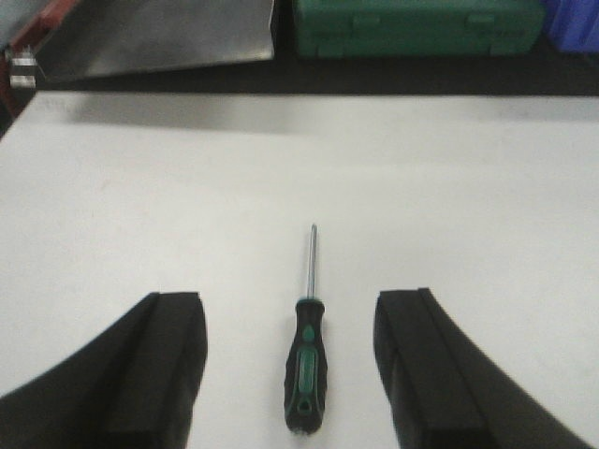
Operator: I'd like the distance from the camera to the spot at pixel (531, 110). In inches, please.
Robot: Looks like 25.2 inches.
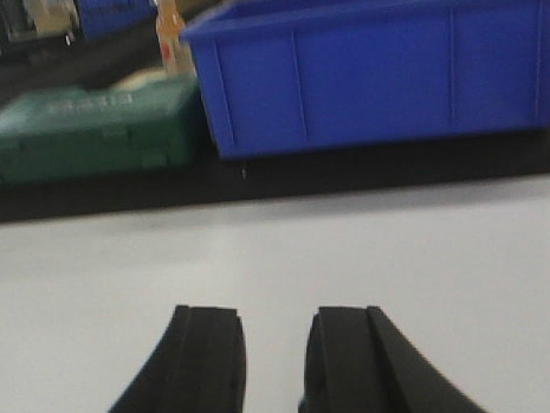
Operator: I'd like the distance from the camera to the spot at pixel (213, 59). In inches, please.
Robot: Looks like 29.6 inches.
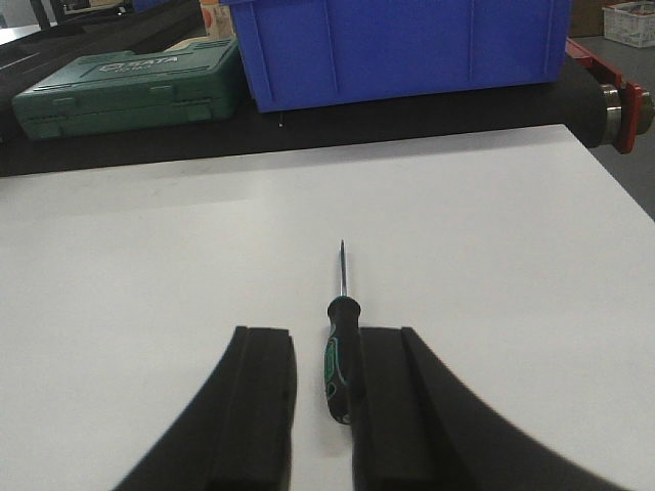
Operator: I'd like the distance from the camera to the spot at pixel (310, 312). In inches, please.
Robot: Looks like 16.9 inches.
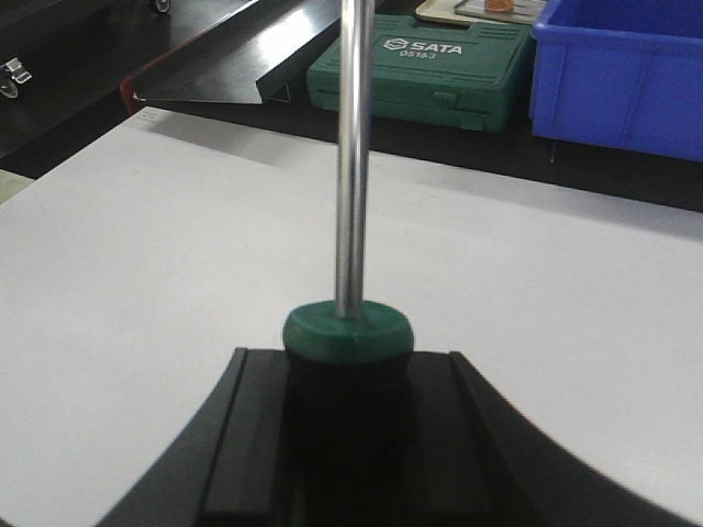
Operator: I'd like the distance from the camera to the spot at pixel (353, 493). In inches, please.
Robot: Looks like 3.9 inches.
